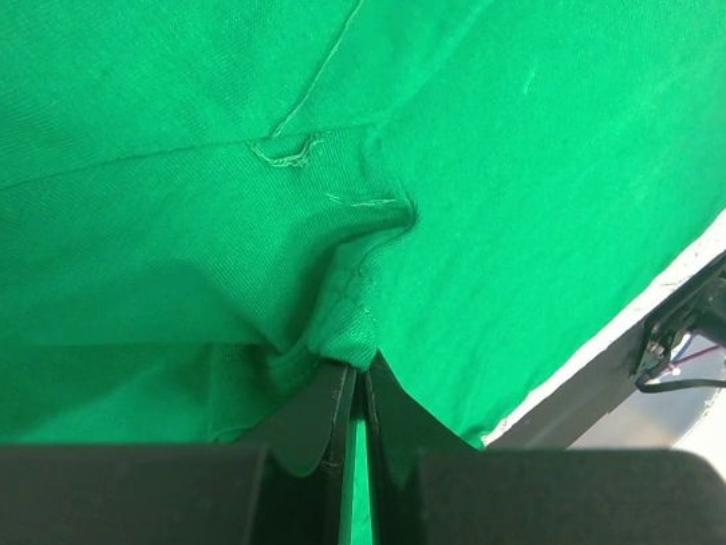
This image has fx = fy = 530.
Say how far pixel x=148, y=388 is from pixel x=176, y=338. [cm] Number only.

1.9

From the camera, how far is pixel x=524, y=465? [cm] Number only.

3.2

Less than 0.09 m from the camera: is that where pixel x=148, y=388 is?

No

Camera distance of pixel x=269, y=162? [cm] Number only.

13.8

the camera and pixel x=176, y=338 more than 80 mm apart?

Yes

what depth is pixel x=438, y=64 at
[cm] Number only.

15.7

